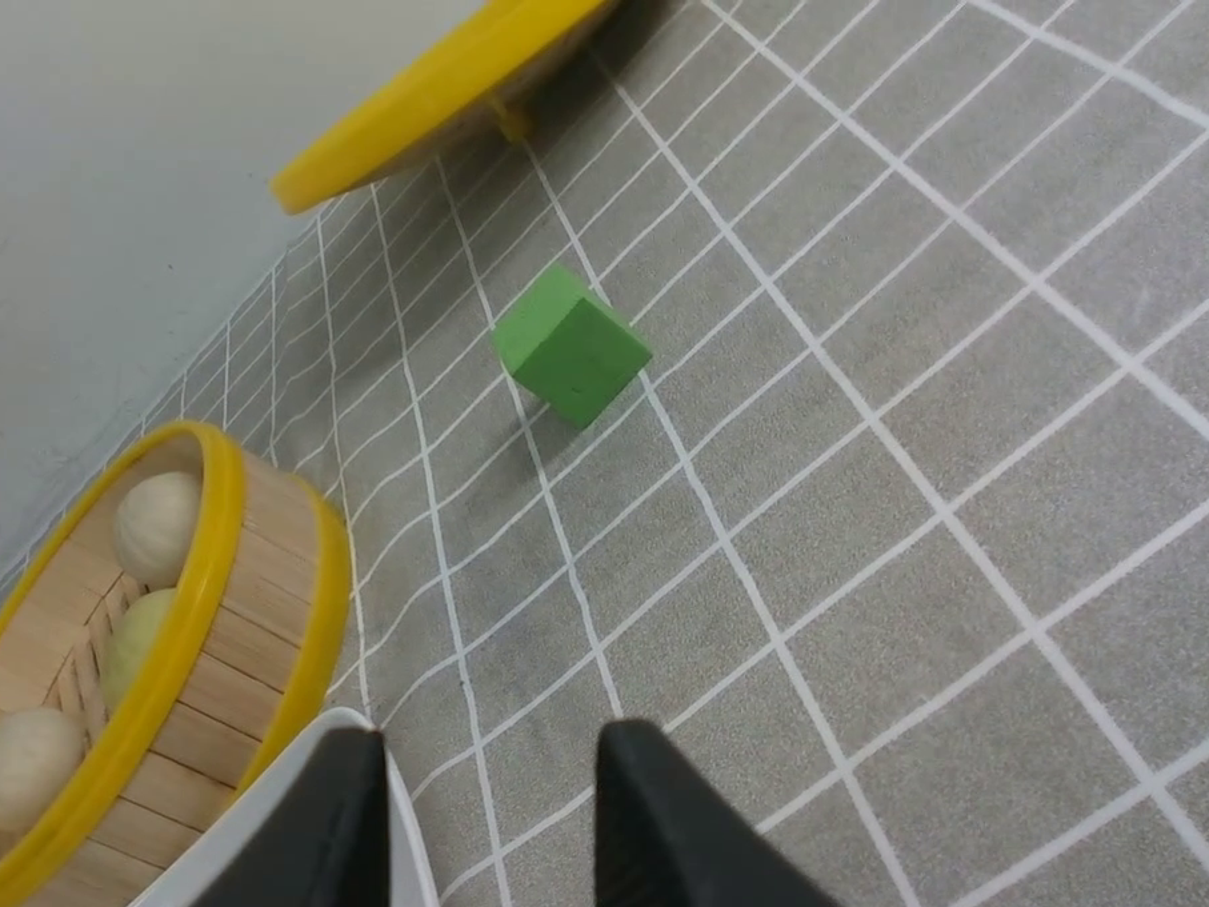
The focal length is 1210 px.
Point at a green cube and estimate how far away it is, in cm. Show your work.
Location: (575, 355)
Edges: (517, 301), (616, 394)
Size in pixels = √((616 − 517)² + (394 − 301)²) = 136 px
Real size ≈ 4.6 cm
Distance from the camera = focal length × real size ÷ size in pixels = 1210 × 4.6 ÷ 136 = 40.9 cm
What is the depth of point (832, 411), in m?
0.313
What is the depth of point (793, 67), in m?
0.415
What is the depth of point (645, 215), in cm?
44.2
